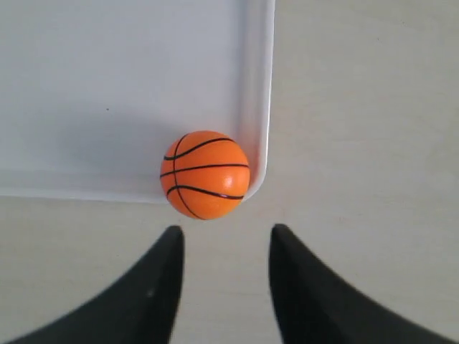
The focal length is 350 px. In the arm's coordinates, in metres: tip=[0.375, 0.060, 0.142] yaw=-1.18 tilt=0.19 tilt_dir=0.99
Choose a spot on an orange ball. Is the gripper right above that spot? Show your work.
Orange ball: pixel (204, 166)
Spot straight below the gripper: (242, 175)
Error right in the picture ≈ -0.023 m
Error up in the picture ≈ 0.007 m
Picture right, in the arm's axes = (cos(yaw), sin(yaw)) = (cos(-1.18), sin(-1.18)) = (0.381, -0.925)
Picture up, in the arm's axes = (-sin(yaw), cos(yaw)) = (0.925, 0.381)
Move = error right × picture right + error up × picture up = -0.023 × (0.381, -0.925) + 0.007 × (0.925, 0.381) = (-0.002, 0.024) m
New position = tip + move = (0.375, 0.060) + (-0.002, 0.024) = (0.373, 0.084) m
Distance to move = √((-0.002)² + 0.024²) = 0.024 m
Lined up (within 0.02 m)? 0.024 ≥ 0.02, so no
